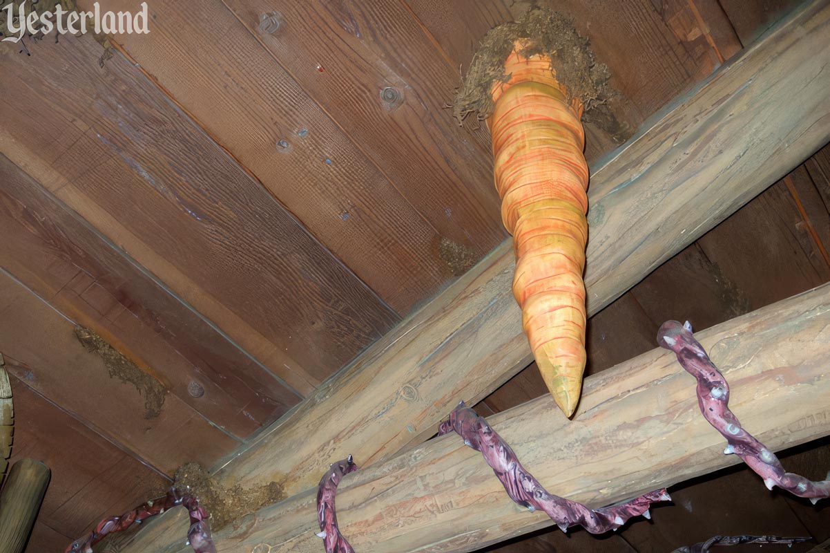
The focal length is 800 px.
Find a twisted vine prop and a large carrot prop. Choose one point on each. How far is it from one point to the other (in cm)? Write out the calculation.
Twisted vine prop: pixel (533, 487), depth ≈ 192.2 cm
Large carrot prop: pixel (541, 193), depth ≈ 194.0 cm
Difference across the image ≈ 70.8 cm
Depth difference = 194.0 - 192.2 = 1.8 cm
Total distance = √(difference across the image² + depth difference²) = √(70.8² + 1.8²) = 70.8 cm
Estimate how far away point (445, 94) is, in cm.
237.7
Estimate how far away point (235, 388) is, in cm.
273.6
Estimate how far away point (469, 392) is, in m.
2.36
